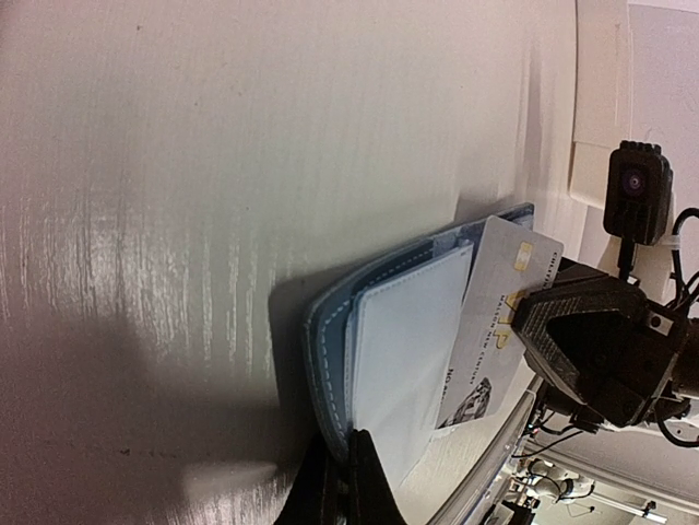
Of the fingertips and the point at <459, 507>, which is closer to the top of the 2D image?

the fingertips

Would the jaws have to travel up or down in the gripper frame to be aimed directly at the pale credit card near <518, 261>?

up

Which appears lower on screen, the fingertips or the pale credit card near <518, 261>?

the fingertips

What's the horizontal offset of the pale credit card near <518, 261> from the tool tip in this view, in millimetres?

71 mm right

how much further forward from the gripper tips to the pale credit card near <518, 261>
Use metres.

around 0.060 m

